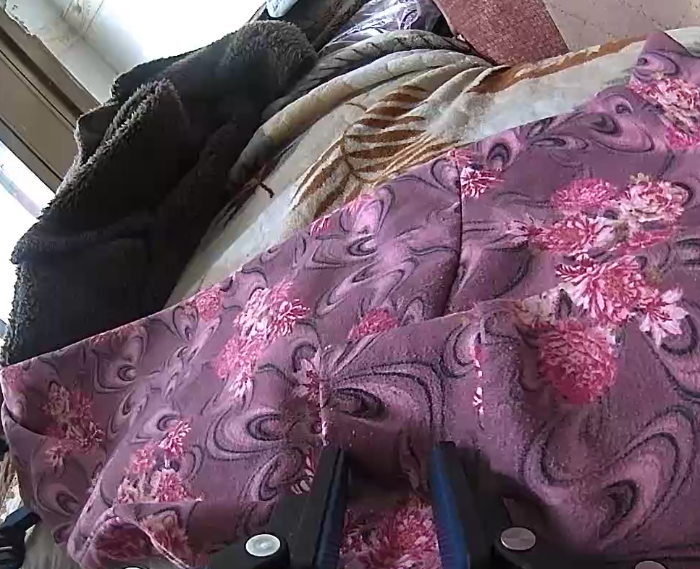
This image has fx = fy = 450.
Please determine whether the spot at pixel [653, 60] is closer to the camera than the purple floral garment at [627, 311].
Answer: Nope.
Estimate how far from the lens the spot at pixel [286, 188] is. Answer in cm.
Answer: Approximately 35 cm.
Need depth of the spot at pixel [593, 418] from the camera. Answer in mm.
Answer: It's about 92 mm away.
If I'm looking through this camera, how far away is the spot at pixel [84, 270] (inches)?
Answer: The camera is 14 in from the spot at pixel [84, 270].
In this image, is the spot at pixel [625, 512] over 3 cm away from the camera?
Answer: Yep.
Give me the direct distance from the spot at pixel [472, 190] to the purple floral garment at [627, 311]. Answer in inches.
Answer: 4 in or so.
